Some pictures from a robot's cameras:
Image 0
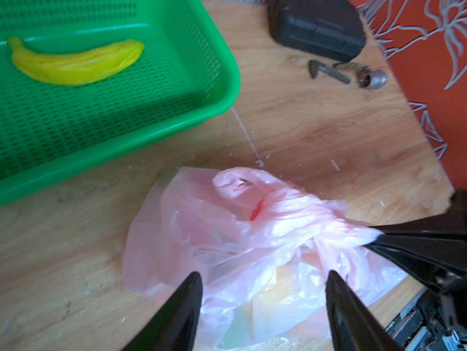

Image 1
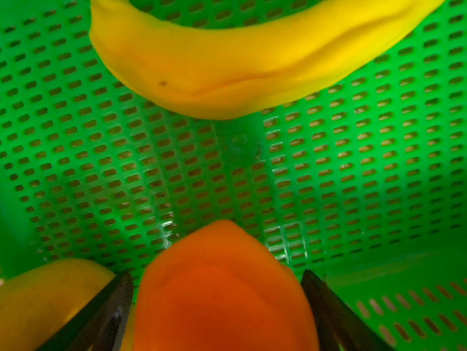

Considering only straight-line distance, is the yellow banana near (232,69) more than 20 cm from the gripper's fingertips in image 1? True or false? False.
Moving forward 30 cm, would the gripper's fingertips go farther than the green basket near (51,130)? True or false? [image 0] True.
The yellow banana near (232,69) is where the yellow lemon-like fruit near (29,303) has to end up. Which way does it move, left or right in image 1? Right.
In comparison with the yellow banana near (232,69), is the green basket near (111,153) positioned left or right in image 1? Left.
